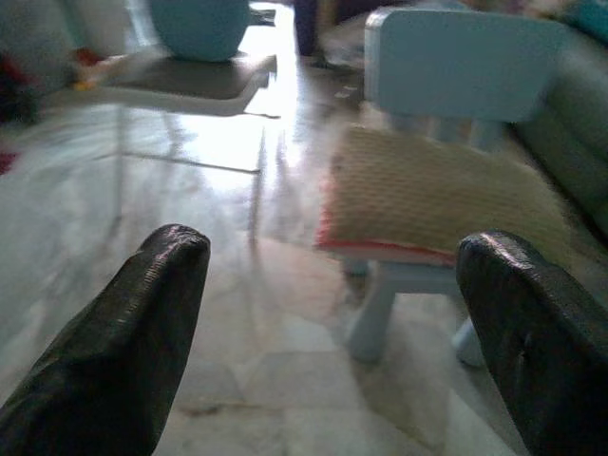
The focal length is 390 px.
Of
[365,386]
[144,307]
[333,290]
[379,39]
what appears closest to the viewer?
[144,307]

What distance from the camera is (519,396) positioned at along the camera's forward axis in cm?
7.4

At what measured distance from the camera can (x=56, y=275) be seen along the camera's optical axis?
98.2 cm

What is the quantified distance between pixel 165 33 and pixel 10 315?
0.770 m

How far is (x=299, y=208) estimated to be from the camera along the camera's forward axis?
4.004 ft

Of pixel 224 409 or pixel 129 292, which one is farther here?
pixel 224 409

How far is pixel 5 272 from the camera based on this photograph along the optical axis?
97.9 cm

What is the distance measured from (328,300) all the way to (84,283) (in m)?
0.614

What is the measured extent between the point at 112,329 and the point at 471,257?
0.079 meters

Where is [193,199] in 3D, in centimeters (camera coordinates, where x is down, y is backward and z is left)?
(-8.9, -121.8, 36.2)

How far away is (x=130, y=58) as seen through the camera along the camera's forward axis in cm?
97.9

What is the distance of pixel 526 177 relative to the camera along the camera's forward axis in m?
0.746

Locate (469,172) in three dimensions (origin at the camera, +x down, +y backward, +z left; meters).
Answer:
(-0.103, -0.715, -0.297)

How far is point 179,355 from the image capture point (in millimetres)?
82

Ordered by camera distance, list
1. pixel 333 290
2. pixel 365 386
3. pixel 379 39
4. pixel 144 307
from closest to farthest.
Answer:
pixel 144 307 → pixel 379 39 → pixel 365 386 → pixel 333 290

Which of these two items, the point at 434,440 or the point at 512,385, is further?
the point at 434,440

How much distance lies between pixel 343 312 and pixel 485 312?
895mm

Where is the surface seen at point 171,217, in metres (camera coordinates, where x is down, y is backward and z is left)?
(-0.034, -1.160, 0.410)

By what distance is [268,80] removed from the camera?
1.019m

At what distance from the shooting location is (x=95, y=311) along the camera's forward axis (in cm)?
6.3

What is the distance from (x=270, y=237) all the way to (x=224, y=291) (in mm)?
222

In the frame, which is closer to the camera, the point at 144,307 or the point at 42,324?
the point at 144,307

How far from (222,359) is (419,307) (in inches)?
19.50
